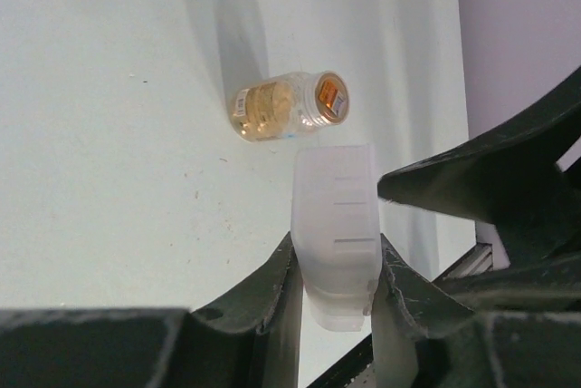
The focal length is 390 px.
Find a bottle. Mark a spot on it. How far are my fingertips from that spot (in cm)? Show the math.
Where the fingertips would meet: at (340, 241), depth ≈ 14.9 cm
Bottle: at (298, 103), depth ≈ 28.1 cm
Forward = object depth - fingertip depth = 28.1 - 14.9 = 13.2 cm
Right of the fingertips ≈ -3.2 cm
Down from the fingertips ≈ -8.2 cm
Total distance = √(forward² + right² + down²) = √(13.2² + (-3.2)² + (-8.2)²) = 15.9 cm
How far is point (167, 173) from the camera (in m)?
0.283
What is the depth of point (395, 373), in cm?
6.9
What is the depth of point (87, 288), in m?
0.242
